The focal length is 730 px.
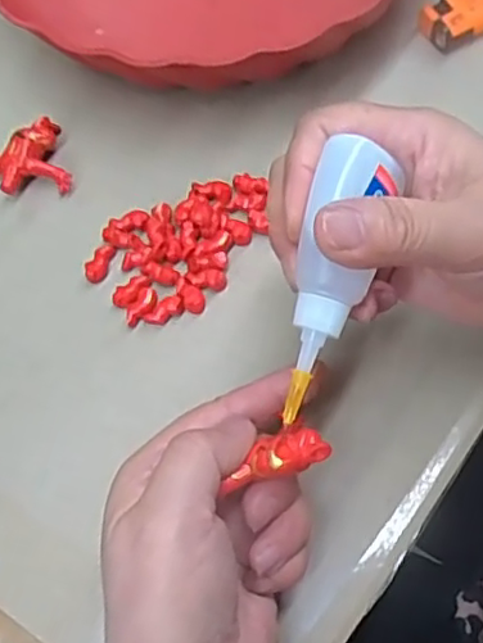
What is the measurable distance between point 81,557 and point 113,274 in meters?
0.127

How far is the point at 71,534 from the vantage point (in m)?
0.297

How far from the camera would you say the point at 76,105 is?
37.7 cm

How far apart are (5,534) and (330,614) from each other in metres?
0.136

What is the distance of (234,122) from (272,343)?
0.383ft

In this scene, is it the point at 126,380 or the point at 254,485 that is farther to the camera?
the point at 126,380

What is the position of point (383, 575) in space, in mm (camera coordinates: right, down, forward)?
(57, 103, 285)

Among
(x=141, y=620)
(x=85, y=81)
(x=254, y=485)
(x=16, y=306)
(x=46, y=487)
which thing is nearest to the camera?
(x=141, y=620)

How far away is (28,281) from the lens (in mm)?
344

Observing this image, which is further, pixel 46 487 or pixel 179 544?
pixel 46 487

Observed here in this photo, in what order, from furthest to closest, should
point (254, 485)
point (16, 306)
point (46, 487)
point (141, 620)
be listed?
point (16, 306)
point (46, 487)
point (254, 485)
point (141, 620)

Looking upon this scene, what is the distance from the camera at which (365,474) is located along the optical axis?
0.988 ft

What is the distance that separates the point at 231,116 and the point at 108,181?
0.218 ft

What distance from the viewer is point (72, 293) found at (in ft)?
1.117

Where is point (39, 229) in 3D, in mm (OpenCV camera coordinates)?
(-92, -41, 355)

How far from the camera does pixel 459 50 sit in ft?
1.204

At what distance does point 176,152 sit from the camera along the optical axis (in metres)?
0.365

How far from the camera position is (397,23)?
379 millimetres

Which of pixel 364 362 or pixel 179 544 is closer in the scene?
pixel 179 544

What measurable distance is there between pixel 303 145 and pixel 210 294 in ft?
0.340

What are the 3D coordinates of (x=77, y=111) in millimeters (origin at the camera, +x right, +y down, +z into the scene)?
(-78, -100, 376)

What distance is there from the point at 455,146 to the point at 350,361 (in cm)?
10.3

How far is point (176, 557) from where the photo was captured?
21.2cm
